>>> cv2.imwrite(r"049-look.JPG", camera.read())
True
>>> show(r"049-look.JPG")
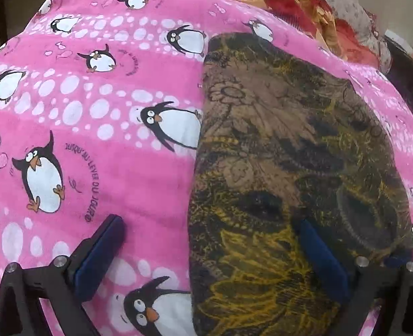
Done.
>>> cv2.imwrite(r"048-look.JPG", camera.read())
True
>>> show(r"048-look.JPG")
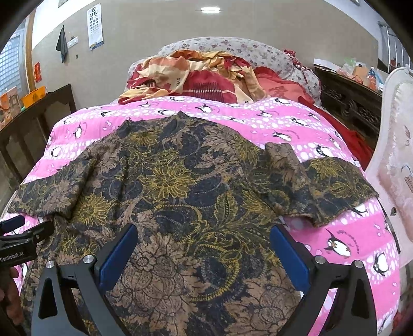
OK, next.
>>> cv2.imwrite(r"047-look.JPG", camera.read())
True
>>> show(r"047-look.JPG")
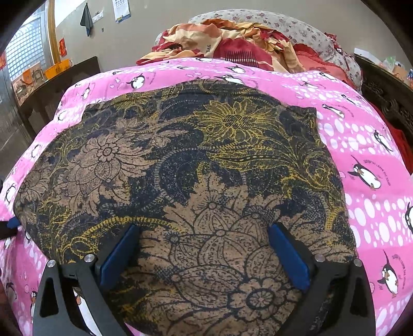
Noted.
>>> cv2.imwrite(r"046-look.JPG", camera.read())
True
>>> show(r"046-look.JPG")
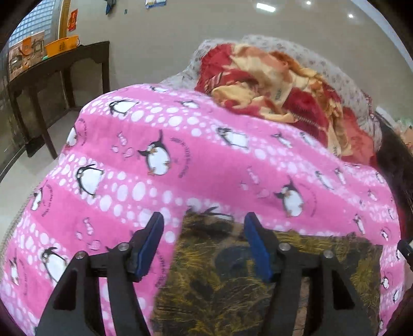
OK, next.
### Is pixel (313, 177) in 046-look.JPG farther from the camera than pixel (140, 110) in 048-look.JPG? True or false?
false

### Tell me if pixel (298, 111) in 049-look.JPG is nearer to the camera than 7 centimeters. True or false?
false

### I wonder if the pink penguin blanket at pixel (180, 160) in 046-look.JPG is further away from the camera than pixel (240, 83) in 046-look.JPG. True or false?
false

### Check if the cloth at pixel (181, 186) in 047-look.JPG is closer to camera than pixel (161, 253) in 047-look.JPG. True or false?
false

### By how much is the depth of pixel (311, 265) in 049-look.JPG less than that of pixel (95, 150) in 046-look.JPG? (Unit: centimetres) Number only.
11.9

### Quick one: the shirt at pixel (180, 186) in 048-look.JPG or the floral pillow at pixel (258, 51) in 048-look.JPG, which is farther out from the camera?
floral pillow

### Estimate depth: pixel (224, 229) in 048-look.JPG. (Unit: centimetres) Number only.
19.1

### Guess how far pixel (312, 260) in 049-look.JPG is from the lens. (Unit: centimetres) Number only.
8.1

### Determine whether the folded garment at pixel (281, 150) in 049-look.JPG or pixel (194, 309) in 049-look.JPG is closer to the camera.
pixel (194, 309) in 049-look.JPG

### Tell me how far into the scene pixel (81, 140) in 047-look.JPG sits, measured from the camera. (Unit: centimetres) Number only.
19.5

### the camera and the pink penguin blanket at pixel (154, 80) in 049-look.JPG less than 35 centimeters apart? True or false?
true

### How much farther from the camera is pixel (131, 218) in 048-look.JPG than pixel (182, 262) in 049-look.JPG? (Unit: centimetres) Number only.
10.2

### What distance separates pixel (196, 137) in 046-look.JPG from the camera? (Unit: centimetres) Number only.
20.5

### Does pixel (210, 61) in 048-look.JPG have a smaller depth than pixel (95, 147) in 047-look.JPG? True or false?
false

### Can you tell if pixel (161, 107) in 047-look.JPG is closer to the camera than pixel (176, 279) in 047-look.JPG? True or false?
false

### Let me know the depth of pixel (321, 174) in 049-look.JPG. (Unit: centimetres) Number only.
12.1

